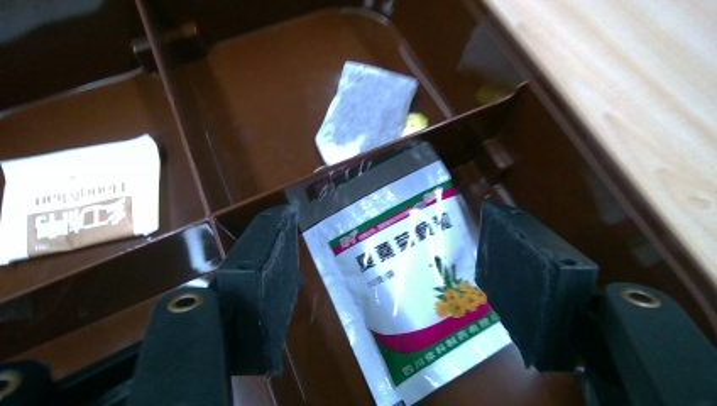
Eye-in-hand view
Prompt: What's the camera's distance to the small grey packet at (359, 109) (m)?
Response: 0.19 m

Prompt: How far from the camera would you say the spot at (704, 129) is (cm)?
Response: 20 cm

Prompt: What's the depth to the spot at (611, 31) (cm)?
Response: 22 cm

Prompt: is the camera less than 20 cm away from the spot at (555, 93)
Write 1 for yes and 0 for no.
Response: 1

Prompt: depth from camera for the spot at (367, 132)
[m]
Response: 0.18 m

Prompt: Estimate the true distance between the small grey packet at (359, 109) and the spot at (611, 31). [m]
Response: 0.17 m

